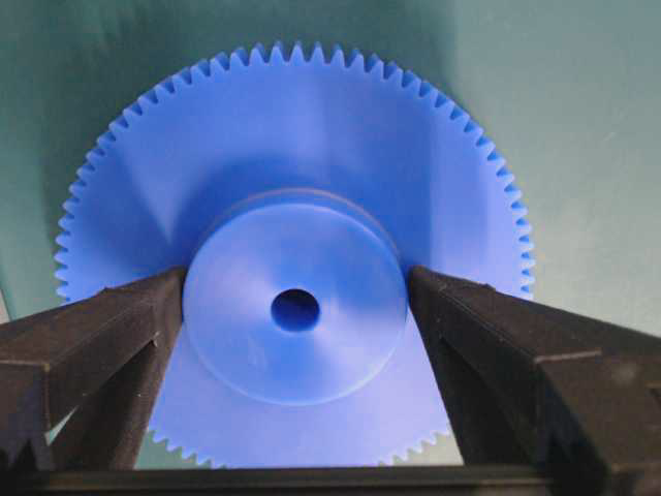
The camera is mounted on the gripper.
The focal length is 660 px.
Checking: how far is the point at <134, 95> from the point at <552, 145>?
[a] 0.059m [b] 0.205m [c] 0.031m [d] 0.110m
d
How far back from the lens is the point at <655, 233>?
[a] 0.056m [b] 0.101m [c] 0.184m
c
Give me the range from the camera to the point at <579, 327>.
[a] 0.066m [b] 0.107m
b
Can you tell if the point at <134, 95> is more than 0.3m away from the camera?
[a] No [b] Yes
a
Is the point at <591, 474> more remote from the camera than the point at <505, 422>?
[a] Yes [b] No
b
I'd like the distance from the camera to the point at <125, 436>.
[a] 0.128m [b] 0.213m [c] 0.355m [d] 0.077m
a
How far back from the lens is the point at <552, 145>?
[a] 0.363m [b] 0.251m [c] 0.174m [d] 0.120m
c
